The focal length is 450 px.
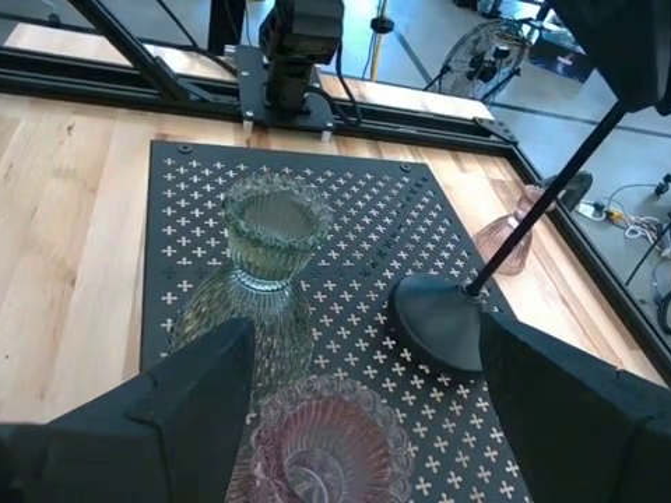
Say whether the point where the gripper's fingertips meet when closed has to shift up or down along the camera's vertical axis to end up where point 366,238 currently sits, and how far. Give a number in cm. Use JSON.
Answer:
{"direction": "up", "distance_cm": 2.8}

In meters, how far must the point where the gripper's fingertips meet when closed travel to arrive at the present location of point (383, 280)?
0.17

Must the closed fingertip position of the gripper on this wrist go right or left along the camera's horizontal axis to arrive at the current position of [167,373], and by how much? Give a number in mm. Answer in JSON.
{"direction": "left", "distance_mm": 36}

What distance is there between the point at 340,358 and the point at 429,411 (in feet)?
0.17

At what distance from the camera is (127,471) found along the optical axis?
0.161 ft

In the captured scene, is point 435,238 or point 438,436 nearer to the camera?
point 438,436

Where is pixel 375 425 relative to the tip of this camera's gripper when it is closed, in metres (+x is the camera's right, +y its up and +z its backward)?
(0.001, -0.025, -0.006)

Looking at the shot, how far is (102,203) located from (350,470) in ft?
1.36

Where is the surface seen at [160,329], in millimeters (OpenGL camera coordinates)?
(-83, -37, -213)

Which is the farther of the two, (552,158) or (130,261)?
(552,158)

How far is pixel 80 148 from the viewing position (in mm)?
482

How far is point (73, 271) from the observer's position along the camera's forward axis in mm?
377

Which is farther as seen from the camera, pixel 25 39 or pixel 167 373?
pixel 25 39

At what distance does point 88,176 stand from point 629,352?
603mm

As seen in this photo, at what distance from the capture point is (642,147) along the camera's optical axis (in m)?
3.22

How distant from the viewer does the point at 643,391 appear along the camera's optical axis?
0.221ft

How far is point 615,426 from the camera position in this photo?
0.211 feet

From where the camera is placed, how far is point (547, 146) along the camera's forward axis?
2.87 m

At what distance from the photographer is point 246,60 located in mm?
664

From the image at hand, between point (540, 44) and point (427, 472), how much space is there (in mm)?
4476

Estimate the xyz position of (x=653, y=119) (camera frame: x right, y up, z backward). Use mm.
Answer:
(2578, 1071, -3688)

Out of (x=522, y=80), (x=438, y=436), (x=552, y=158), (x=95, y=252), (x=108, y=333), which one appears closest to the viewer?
(x=438, y=436)

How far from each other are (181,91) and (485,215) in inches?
16.45

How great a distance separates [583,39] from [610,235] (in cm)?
251.2

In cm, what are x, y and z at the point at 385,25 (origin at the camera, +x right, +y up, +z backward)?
(13.0, 59.5, -119.6)

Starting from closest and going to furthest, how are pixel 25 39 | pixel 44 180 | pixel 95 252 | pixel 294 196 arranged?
1. pixel 294 196
2. pixel 95 252
3. pixel 44 180
4. pixel 25 39

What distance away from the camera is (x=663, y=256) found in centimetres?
229.2
